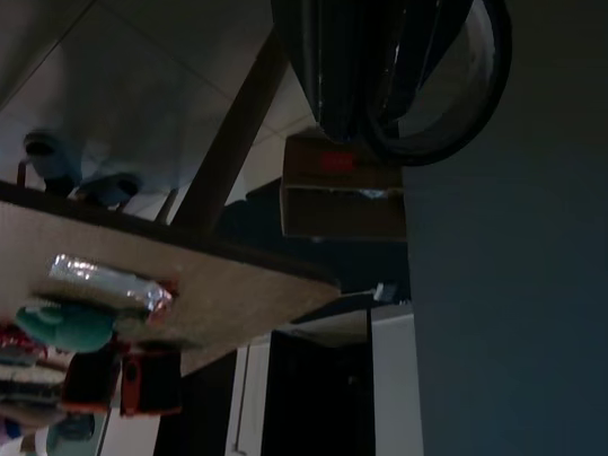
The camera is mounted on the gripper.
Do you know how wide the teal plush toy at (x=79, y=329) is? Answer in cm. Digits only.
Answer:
4.7
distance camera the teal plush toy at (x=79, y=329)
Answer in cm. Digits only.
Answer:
48.4
